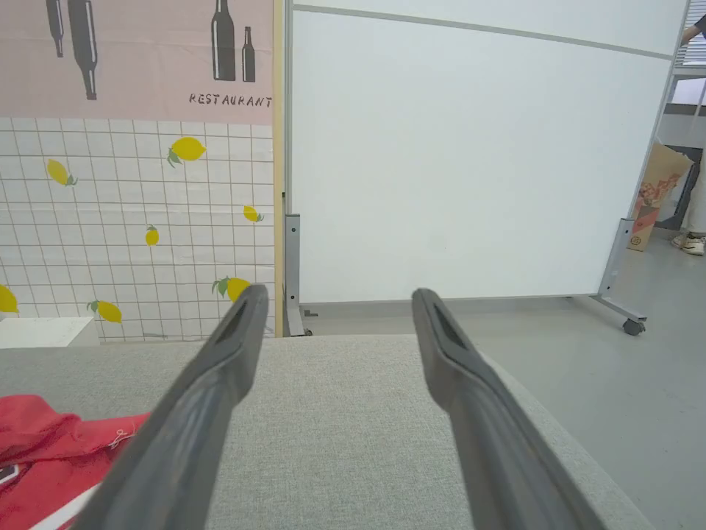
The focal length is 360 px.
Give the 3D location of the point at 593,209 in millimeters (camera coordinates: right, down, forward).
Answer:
(816, -189, 1276)

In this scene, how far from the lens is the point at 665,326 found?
1.39 meters

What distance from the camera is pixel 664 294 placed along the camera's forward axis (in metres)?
1.68

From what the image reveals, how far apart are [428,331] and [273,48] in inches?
32.36

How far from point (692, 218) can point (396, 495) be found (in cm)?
292.1

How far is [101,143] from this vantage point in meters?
0.73

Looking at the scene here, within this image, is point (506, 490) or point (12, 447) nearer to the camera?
point (506, 490)

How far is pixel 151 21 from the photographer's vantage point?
67.7 centimetres

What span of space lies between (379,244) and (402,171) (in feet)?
0.77

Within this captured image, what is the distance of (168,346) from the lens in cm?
43.2

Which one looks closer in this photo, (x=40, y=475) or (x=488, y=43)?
(x=40, y=475)

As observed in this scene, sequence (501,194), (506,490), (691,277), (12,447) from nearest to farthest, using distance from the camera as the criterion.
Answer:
(506,490), (12,447), (501,194), (691,277)

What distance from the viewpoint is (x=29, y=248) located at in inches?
30.49

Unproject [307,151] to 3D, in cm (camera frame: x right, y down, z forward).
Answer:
(-12.9, -32.0, 101.2)

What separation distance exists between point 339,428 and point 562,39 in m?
1.23

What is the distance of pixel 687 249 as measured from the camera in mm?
2301

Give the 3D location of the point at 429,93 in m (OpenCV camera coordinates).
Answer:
(0.214, -0.478, 1.025)

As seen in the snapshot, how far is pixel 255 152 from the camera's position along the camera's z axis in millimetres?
807

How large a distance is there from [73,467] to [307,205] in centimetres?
90.5

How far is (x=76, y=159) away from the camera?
2.402ft

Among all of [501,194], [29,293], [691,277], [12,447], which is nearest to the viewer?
[12,447]

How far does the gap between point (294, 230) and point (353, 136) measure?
1.035ft

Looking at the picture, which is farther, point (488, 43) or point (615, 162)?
point (615, 162)
